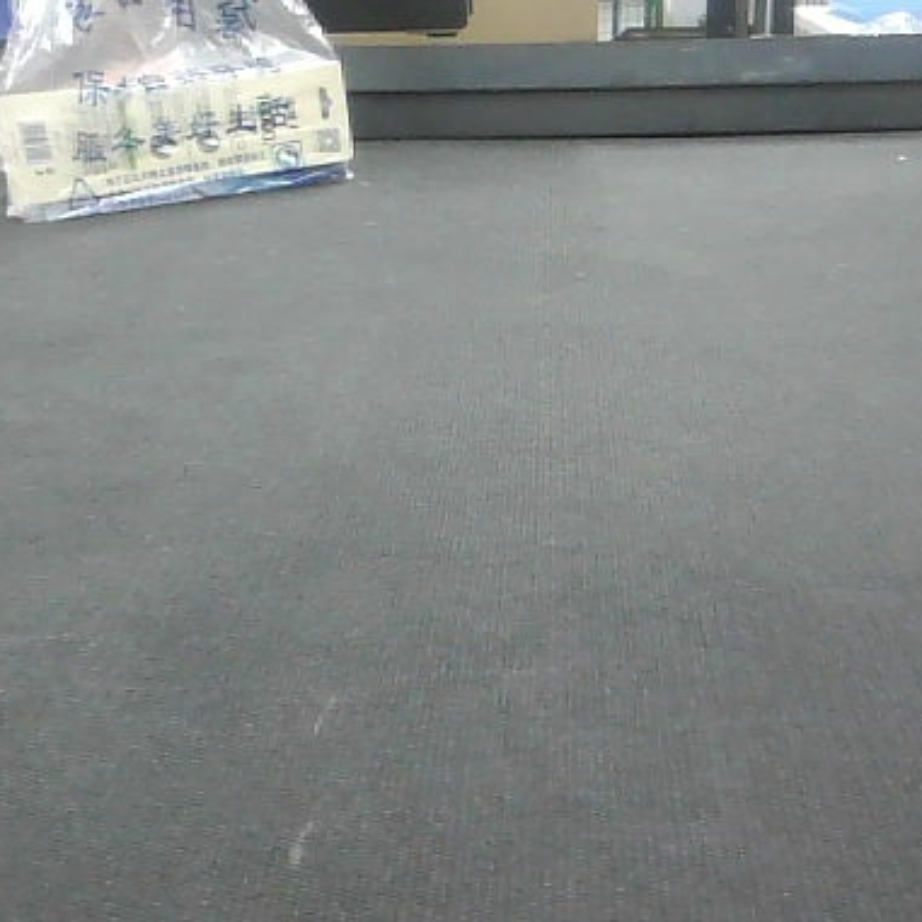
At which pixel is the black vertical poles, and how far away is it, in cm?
(719, 1), 201.9 cm
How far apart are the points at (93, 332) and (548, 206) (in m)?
0.33
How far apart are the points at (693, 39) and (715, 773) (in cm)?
84.7
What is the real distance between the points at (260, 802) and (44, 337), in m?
0.39
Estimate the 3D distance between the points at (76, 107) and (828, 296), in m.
0.51
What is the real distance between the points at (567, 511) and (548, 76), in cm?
69.2
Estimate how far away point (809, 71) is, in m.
1.00
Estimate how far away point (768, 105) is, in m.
1.02
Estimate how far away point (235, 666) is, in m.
0.33
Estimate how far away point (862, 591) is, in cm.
35.9
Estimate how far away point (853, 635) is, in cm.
33.6
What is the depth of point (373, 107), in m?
1.03
